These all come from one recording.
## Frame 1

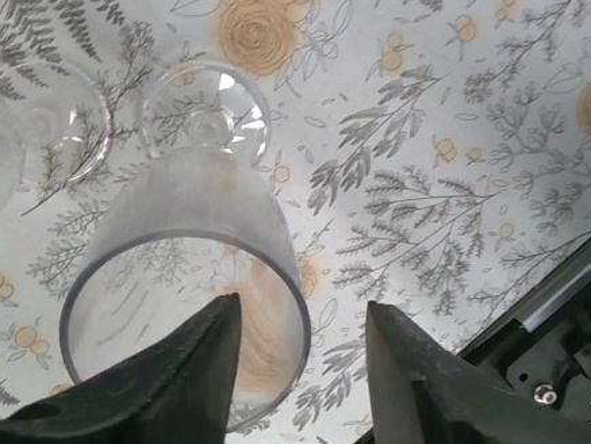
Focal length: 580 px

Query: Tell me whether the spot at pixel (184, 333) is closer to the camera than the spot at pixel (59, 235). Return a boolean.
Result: true
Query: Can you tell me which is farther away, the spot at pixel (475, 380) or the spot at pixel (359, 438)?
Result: the spot at pixel (359, 438)
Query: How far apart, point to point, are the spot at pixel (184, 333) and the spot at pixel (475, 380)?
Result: approx. 5.8 cm
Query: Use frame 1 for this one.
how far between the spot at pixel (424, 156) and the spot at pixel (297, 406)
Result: approx. 17.5 cm
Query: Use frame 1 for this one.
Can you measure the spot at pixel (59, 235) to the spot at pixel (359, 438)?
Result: approx. 22.7 cm
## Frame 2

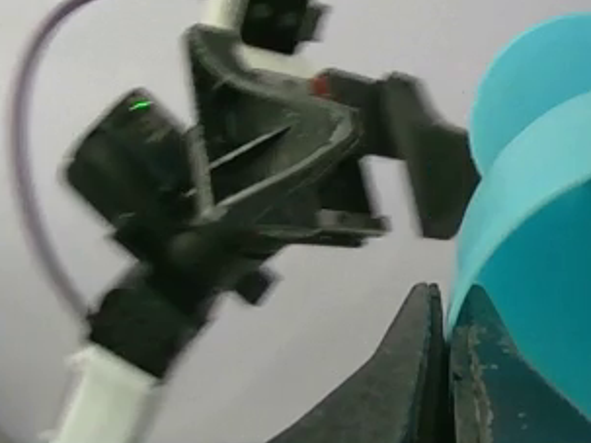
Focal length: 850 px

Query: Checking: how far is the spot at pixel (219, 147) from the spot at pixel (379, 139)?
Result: approx. 10.0 cm
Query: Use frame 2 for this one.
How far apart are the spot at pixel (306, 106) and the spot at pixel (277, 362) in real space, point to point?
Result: approx. 59.7 cm
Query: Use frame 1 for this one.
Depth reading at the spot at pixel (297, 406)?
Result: approx. 36.8 cm
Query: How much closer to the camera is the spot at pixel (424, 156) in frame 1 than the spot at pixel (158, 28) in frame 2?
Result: 50.0 cm
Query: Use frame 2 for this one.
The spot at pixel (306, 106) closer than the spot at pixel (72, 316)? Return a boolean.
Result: true
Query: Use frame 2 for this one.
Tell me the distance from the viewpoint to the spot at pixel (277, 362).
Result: approx. 91.4 cm
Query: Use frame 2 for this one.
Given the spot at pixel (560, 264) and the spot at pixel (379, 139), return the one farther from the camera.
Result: the spot at pixel (379, 139)
